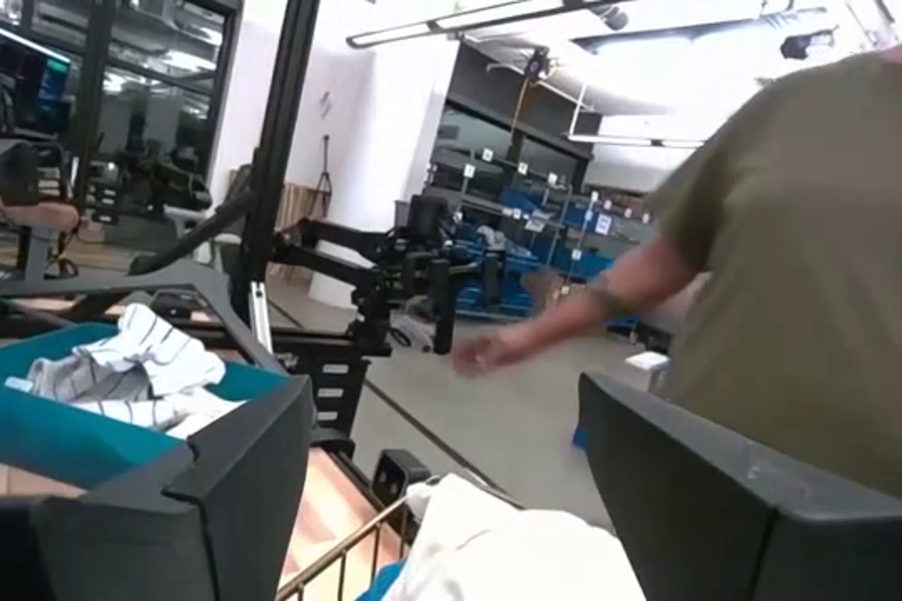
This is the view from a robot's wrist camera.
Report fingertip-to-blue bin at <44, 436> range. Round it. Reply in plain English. Right now, the blue bin at <44, 436> is 17 inches from the gripper tips.
